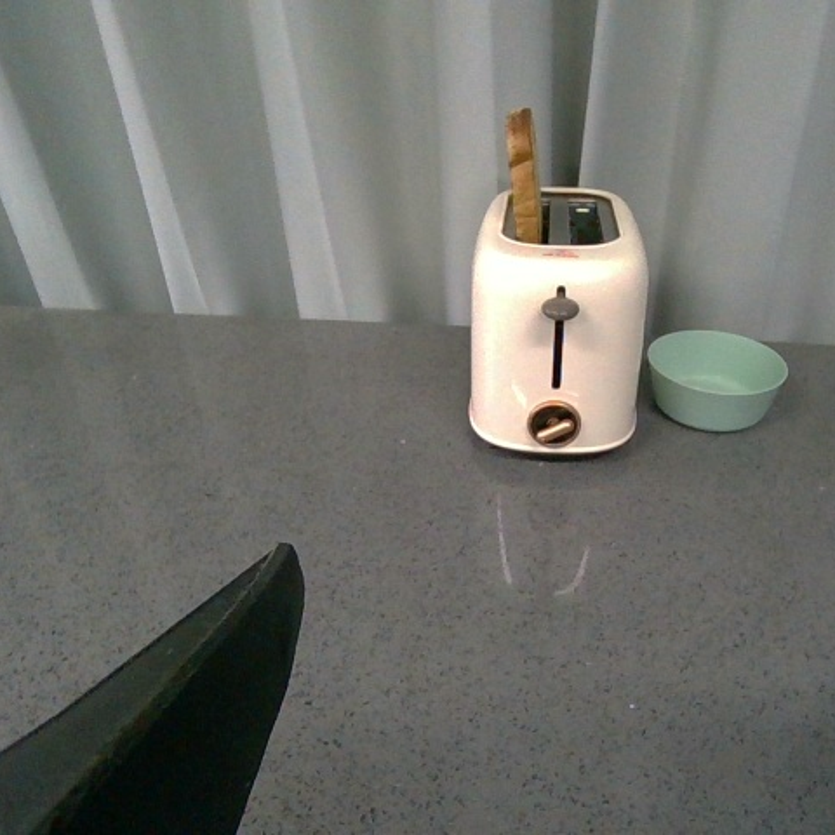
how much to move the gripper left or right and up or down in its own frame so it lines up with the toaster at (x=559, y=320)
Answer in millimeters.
right by 24 mm; down by 99 mm

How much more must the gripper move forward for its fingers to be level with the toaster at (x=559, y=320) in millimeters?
355 mm

